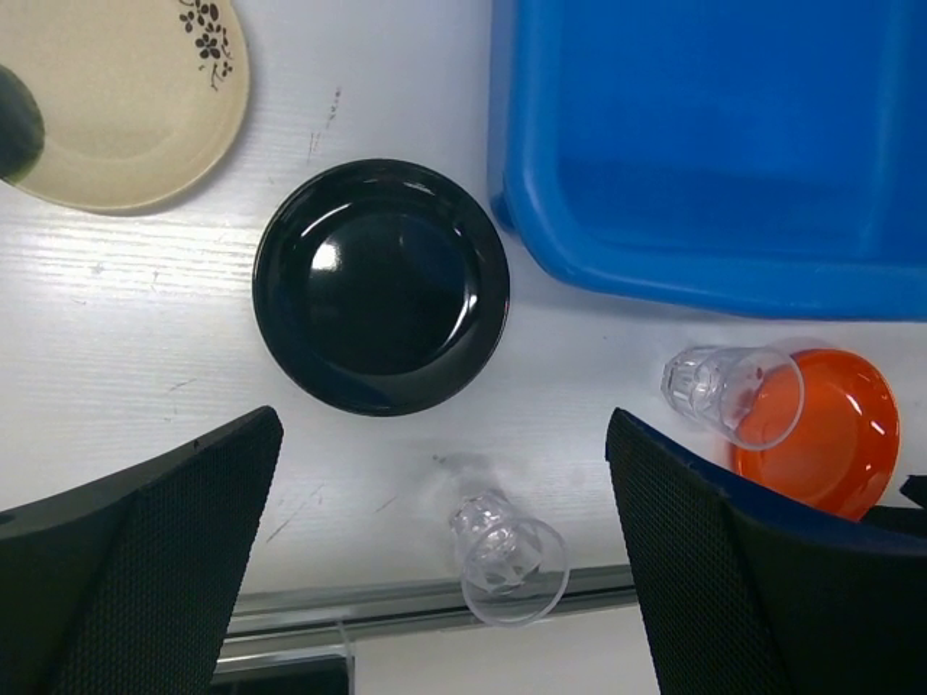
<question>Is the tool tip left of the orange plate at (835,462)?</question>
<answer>Yes.</answer>
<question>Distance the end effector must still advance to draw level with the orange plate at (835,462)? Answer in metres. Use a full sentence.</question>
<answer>The forward offset of the orange plate at (835,462) from the gripper's fingertips along the tool axis is 0.137 m.</answer>
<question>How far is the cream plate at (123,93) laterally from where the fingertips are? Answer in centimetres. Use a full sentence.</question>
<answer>The side offset from the fingertips to the cream plate at (123,93) works out to 17.7 cm left.</answer>
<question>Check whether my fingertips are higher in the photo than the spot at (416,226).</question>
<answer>No.</answer>
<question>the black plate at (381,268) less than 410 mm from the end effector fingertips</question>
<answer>Yes.</answer>
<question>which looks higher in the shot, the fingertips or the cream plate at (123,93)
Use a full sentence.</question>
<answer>In the shot, the cream plate at (123,93) appears higher than the fingertips.</answer>
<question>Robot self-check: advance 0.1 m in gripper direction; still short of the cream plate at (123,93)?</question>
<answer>Yes.</answer>
